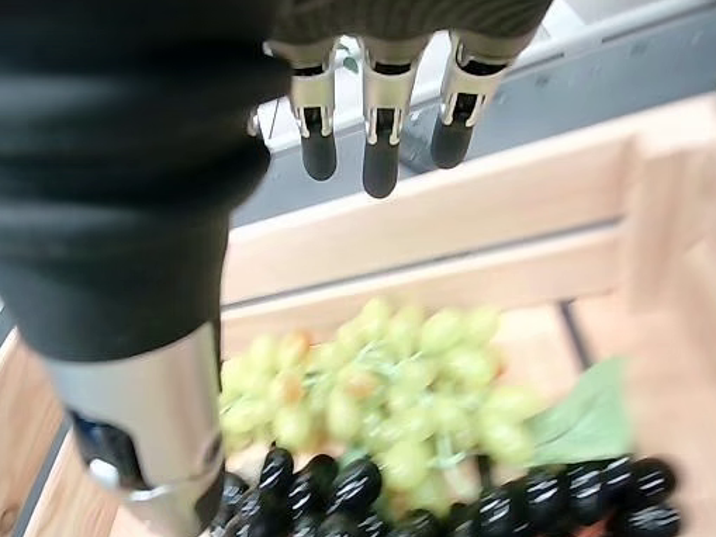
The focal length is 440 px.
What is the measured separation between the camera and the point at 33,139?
42 millimetres

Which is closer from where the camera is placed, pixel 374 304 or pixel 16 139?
pixel 16 139

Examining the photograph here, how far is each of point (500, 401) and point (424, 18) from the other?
191 mm

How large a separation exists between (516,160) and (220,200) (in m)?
0.195

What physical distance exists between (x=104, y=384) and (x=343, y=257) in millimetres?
211

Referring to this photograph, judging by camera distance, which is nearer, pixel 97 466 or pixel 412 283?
pixel 97 466

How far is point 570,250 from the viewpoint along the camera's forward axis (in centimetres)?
24.8

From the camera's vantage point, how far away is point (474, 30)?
8.7cm

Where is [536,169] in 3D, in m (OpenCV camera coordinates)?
(0.085, -0.048, 0.222)

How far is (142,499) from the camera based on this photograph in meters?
0.074

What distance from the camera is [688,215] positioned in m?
0.215

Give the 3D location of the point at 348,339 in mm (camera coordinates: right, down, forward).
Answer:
(-7, 45, 281)

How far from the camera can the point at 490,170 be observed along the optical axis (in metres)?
0.224

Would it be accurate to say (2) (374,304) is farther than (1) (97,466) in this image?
Yes

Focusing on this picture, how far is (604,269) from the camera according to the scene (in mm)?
257

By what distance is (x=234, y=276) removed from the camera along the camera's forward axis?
0.955ft
